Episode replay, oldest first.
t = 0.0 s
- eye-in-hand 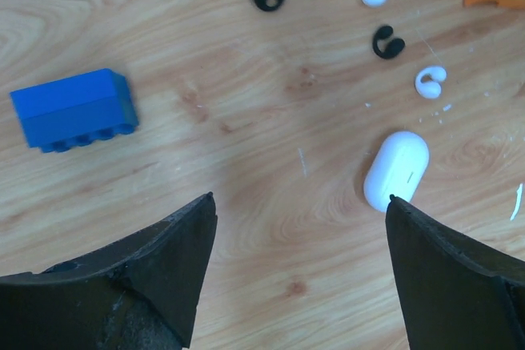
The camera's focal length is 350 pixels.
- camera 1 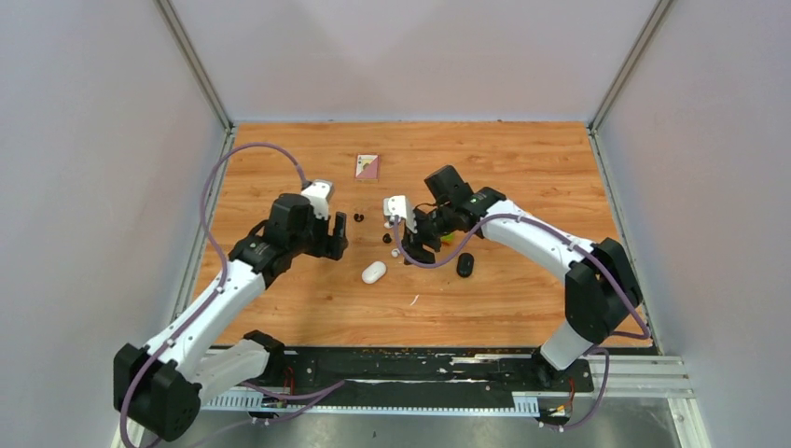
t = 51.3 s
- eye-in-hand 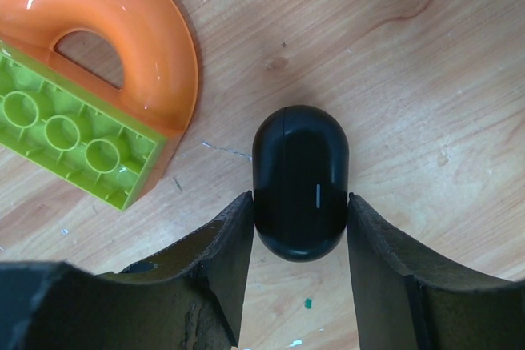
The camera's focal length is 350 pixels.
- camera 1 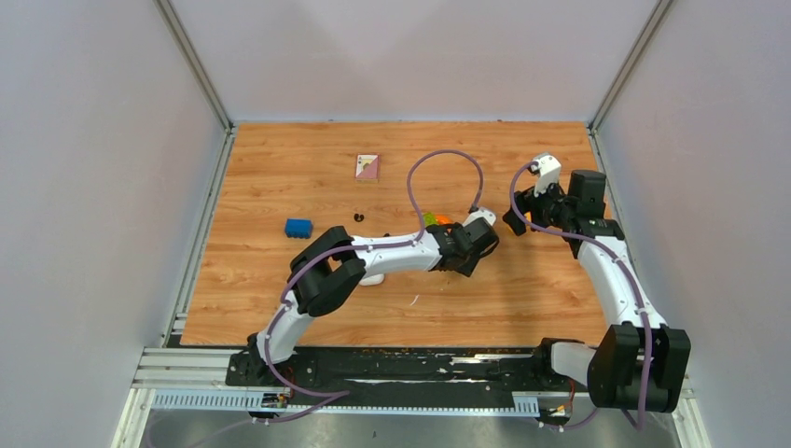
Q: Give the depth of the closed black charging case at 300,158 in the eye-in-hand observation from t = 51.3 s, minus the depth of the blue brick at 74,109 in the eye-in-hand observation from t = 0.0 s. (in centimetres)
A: -9.5 centimetres
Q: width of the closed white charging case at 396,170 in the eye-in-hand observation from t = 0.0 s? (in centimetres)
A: 3.9 centimetres
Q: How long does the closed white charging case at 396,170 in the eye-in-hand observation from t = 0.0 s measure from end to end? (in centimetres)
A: 6.7 centimetres
